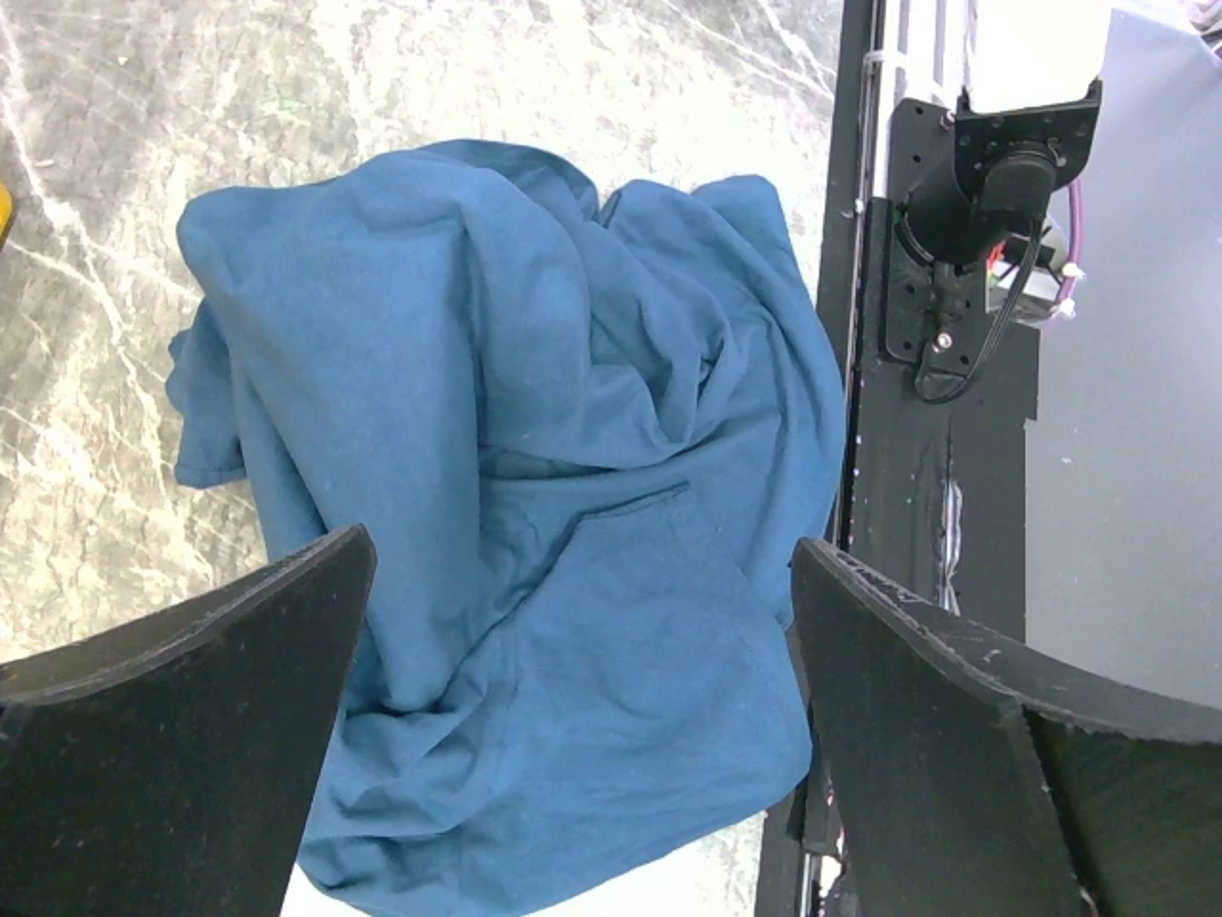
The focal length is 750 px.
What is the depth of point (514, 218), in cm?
32.8
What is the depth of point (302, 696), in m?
0.116
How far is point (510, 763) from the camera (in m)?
0.341
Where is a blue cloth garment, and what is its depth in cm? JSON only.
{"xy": [569, 402], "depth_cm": 35.4}
